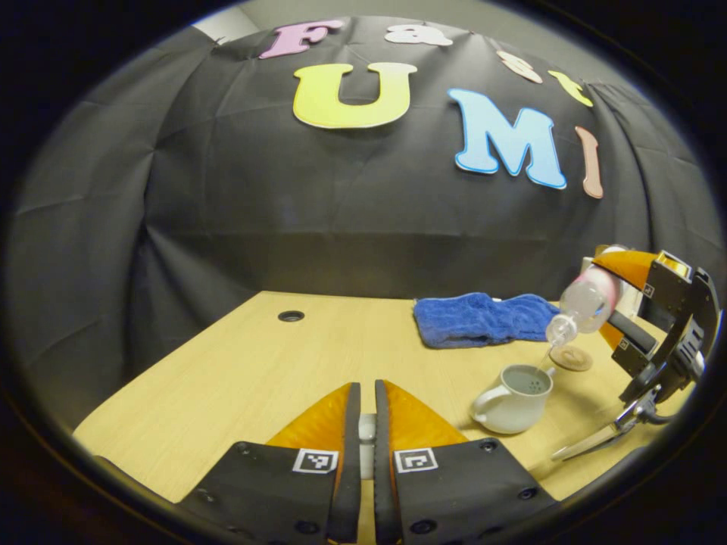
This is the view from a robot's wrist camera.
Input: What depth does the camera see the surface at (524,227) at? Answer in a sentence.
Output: It's 0.563 m away.
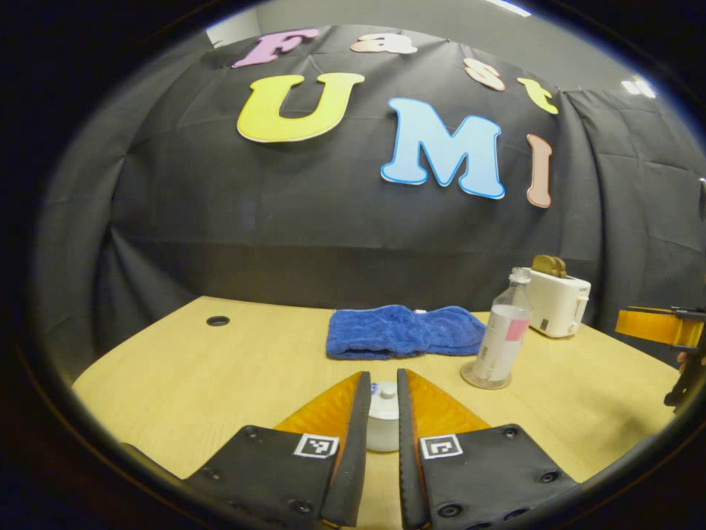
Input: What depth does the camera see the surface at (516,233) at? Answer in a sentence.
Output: It's 0.616 m away.
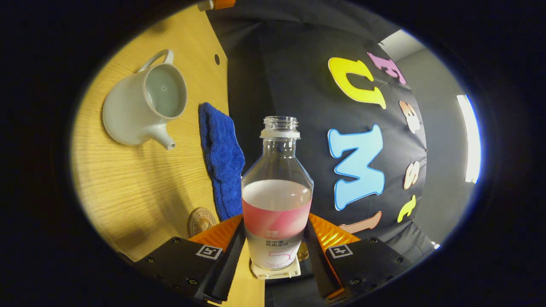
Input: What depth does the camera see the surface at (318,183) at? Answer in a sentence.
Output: It's 0.490 m away.
